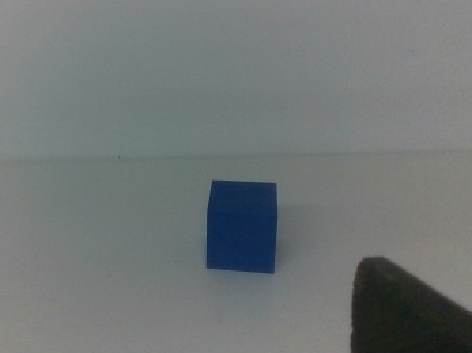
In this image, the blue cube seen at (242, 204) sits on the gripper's right.
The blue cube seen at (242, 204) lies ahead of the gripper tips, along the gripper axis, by 30.6 centimetres.
